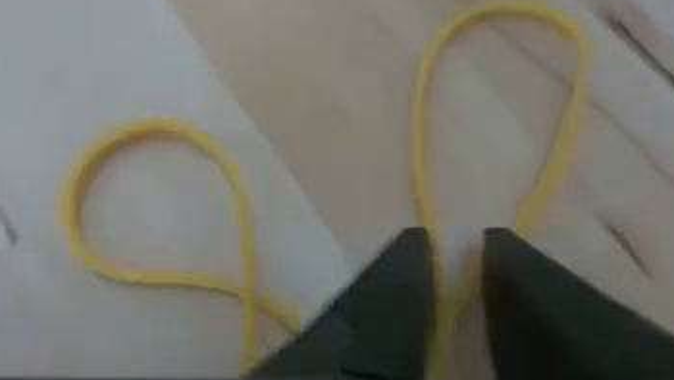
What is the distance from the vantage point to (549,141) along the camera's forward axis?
0.108 metres

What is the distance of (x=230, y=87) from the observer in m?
0.108

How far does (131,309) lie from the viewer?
97mm

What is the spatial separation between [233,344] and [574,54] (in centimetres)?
7.9

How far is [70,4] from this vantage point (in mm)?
112

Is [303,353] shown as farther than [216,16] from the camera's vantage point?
No

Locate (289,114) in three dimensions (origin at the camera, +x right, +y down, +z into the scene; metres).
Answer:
(-0.008, -0.013, 0.107)

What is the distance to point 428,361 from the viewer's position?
9.6cm

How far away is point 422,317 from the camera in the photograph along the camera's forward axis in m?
0.078

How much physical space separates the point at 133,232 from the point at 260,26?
0.042 metres

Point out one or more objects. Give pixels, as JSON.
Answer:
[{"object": "rubber band", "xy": [499, 122]}]

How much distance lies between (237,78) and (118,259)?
3.5 centimetres

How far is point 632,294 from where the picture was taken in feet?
0.333

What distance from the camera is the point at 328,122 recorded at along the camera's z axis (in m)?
0.107

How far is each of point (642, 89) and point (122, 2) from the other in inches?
3.81

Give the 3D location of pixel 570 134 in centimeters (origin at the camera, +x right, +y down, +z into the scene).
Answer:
(4.2, -1.0, 10.9)

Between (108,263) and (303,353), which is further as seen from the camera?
(108,263)
